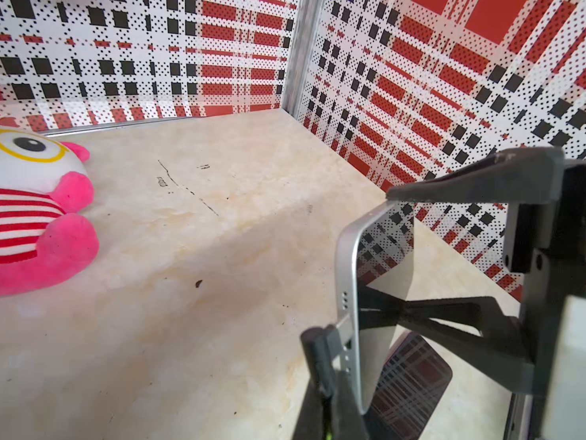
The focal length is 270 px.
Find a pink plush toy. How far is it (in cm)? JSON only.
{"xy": [17, 185], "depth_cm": 25.6}
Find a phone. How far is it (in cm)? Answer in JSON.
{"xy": [416, 374], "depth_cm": 33.4}
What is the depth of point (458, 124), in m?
0.522
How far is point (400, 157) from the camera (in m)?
0.622
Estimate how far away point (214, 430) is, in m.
0.242
